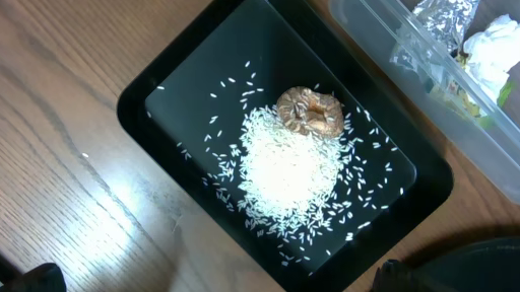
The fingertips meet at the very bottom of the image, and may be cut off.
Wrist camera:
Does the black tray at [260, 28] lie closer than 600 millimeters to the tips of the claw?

yes

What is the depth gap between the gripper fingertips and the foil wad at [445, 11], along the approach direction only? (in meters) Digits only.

0.249

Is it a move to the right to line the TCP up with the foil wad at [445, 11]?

yes

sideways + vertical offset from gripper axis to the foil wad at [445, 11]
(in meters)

0.199 right, 0.065 up

